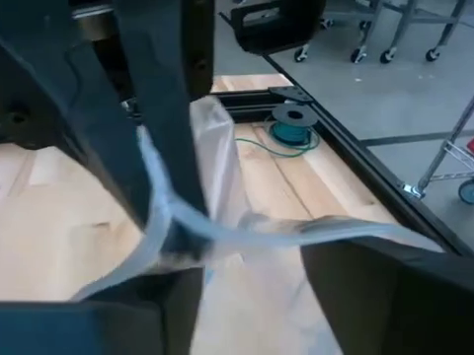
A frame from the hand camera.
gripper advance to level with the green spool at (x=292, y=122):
14.3 inches
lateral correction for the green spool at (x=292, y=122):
3.5 inches to the right
